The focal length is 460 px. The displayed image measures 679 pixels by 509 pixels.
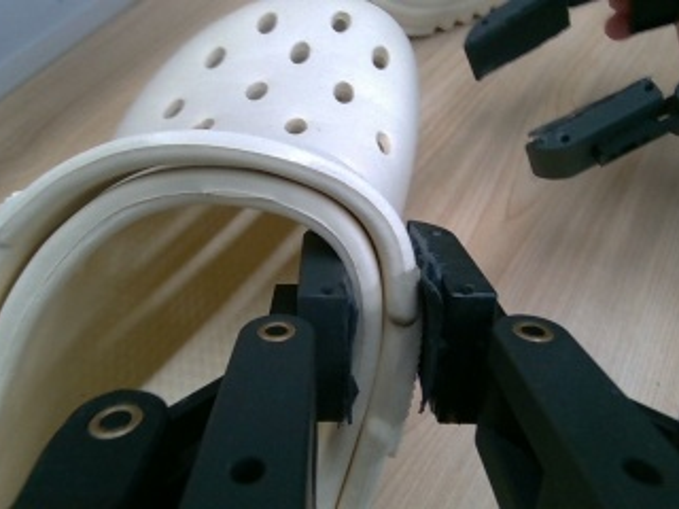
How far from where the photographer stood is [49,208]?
0.265ft

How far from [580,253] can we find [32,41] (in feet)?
0.857

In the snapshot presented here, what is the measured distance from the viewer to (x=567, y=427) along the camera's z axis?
0.054m

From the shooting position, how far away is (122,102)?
197 mm

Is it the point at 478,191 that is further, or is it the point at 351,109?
the point at 478,191

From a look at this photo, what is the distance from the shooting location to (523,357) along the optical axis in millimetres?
67

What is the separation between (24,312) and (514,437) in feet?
0.296

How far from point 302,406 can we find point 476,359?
0.035m

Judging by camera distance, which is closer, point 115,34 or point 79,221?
point 79,221

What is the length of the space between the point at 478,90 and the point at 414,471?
0.640 feet

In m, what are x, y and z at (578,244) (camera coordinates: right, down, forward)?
(0.116, -0.005, 0.226)

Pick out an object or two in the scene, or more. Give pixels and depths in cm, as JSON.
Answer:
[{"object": "cream clog", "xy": [291, 96], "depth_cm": 11.4}]

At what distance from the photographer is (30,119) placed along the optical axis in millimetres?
184

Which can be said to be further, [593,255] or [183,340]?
[593,255]

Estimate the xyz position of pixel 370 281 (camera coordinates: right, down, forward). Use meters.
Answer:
(0.006, 0.005, 0.088)

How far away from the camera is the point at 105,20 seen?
0.695 ft

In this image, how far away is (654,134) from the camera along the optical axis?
15.2cm

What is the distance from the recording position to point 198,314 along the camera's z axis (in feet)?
0.543
